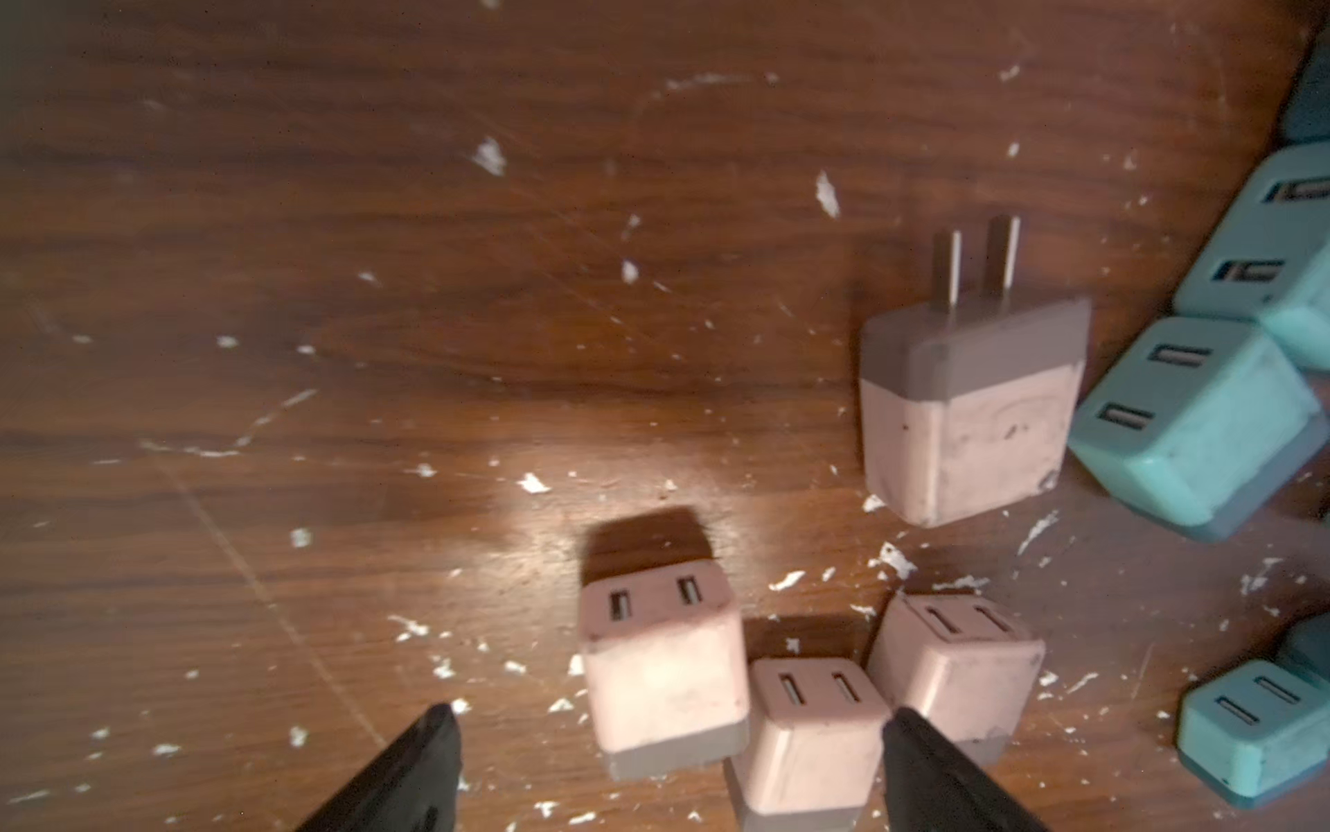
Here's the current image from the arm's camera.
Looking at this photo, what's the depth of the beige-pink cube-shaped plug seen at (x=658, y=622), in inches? about 4.5 in
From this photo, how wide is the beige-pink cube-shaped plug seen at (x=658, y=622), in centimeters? about 4.0 cm
